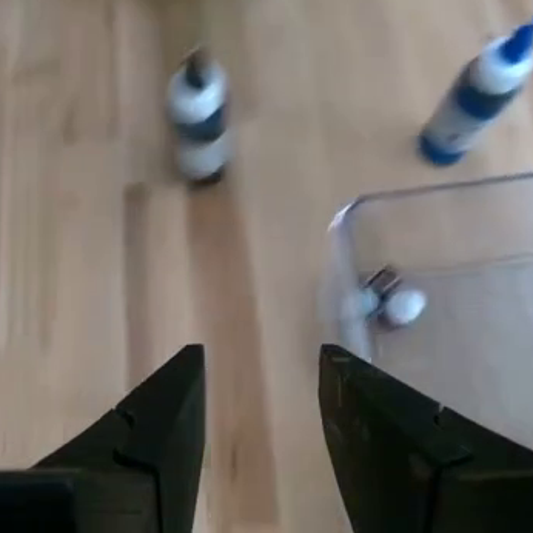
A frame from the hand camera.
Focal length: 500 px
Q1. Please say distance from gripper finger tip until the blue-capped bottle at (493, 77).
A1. Close to 260 mm.

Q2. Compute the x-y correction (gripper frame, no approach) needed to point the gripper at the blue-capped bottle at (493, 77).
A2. Go 145 mm right and 64 mm up.

